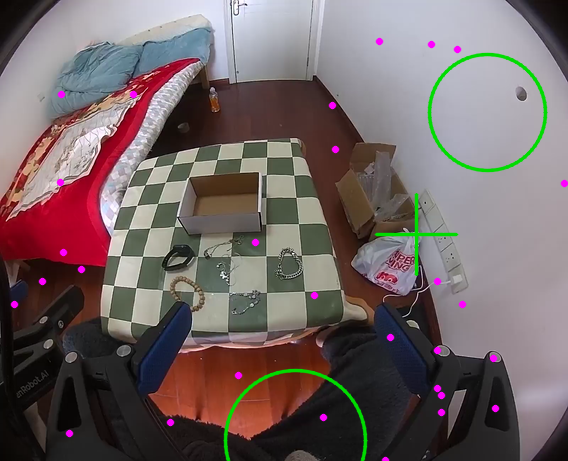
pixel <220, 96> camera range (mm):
1775
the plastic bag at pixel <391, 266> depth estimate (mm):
775
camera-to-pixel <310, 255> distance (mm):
474
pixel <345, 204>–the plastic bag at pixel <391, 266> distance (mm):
369
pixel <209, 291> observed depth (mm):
427
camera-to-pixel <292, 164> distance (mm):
617
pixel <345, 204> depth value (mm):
992
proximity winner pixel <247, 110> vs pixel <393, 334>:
pixel <393, 334>
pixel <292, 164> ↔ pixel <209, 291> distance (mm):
422
